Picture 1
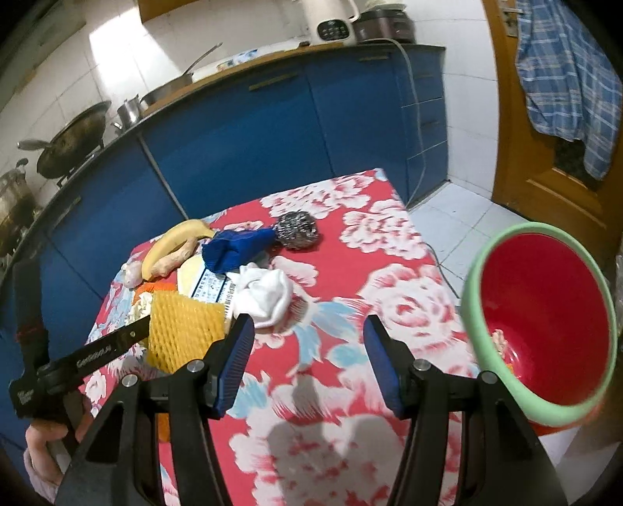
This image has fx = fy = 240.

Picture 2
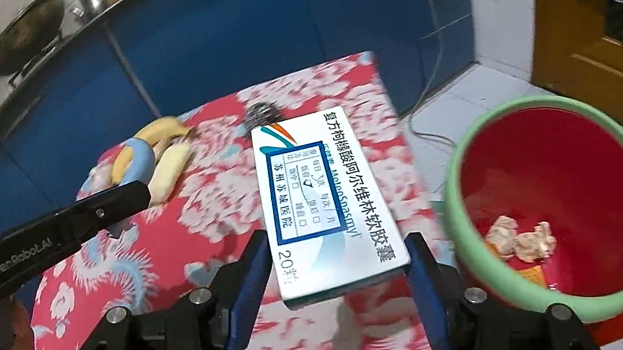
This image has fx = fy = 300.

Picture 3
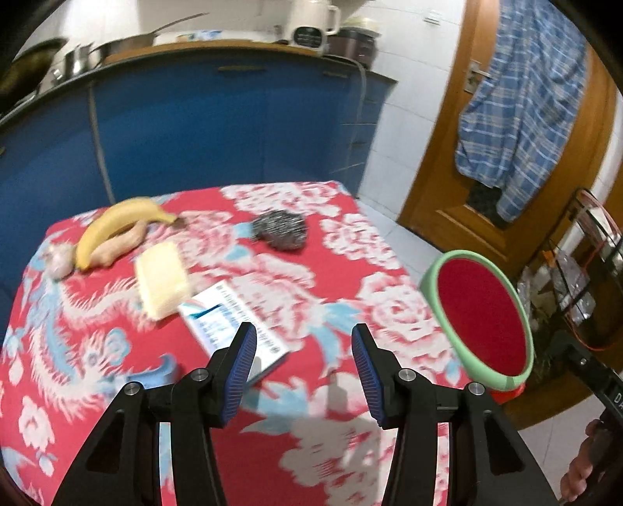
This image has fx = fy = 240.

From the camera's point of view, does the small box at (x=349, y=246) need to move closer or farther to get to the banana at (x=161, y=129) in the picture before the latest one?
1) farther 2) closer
1

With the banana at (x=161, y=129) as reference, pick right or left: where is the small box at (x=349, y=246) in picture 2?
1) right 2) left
1

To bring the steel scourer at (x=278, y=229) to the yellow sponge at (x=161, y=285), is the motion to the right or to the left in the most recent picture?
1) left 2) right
1

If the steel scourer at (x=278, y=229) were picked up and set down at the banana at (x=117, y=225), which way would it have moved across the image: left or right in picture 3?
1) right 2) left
2

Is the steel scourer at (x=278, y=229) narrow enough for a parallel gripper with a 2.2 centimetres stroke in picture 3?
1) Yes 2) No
2

